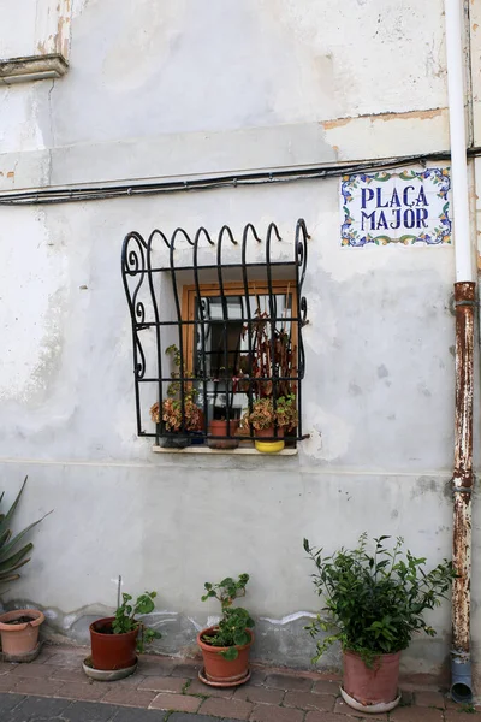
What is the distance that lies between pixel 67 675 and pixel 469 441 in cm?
289

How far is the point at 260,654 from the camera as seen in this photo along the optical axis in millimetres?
4176

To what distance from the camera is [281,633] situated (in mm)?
4160

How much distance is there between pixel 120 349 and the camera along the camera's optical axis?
4.57 meters

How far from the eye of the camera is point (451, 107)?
4.03m

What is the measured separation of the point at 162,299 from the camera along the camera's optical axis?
181 inches

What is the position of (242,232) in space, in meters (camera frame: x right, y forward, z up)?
(0.01, 4.42, 0.87)

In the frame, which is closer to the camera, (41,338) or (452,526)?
(452,526)

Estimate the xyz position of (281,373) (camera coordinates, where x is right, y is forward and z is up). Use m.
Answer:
(0.28, 4.46, -0.09)

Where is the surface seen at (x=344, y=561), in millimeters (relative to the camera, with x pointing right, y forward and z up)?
(613, 3855, -1180)

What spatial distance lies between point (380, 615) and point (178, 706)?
126 cm

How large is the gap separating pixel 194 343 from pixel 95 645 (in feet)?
6.89

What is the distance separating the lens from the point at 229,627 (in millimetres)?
3979

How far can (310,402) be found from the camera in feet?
13.9

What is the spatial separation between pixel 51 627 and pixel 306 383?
2.46 m

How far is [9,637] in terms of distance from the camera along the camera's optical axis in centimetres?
435

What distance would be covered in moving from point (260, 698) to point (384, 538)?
1178 millimetres

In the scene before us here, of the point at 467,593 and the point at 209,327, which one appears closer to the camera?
the point at 467,593

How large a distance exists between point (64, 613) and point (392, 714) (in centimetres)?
228

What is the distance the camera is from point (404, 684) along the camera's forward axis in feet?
12.8

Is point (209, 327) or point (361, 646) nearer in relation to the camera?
point (361, 646)
